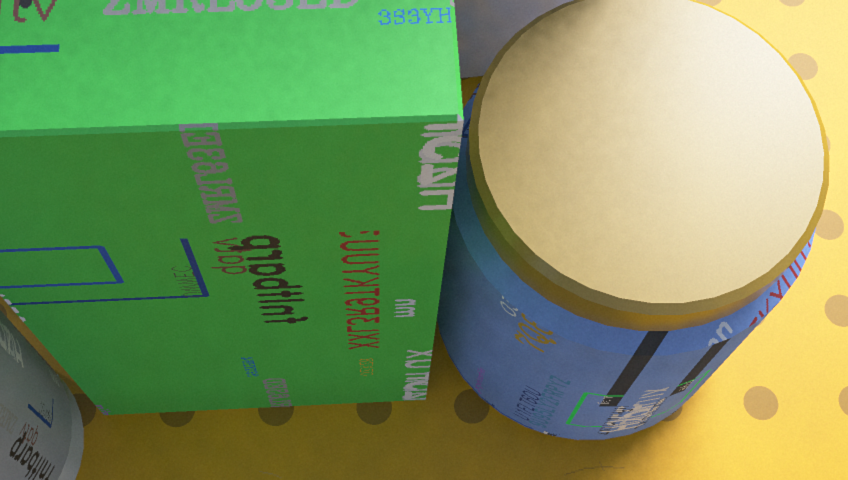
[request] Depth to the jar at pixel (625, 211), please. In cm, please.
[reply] 26.3 centimeters
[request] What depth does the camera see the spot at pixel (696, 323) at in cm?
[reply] 26.5 centimeters
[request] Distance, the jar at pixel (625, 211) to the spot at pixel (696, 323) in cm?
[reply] 2.9 centimeters
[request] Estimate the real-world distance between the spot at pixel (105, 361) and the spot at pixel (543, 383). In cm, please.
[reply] 11.1 centimeters
